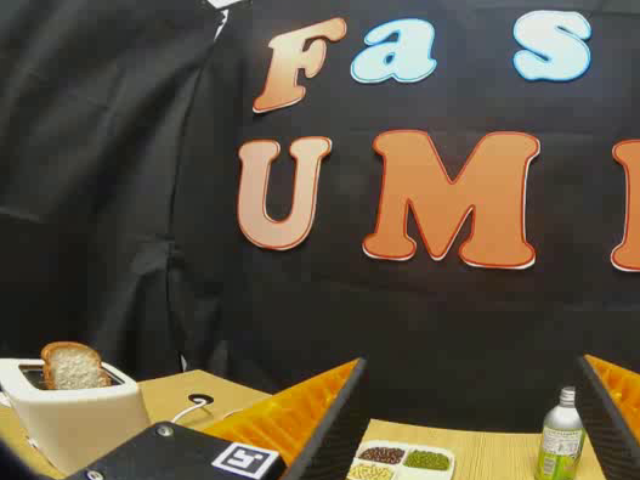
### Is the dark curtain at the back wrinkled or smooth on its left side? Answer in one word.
Wrinkled

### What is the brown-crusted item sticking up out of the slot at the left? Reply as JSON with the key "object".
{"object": "slice of bread"}

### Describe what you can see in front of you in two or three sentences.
A light wooden table stands in front of a black backdrop decorated with large orange and pale blue letters. On the table are a white toaster with bread in it, a white divided dish holding small grains or beans, and a bottle with a green label. Orange and black gripper fingers reach into the view from the bottom and right.

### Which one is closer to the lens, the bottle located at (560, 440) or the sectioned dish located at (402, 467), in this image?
The bottle

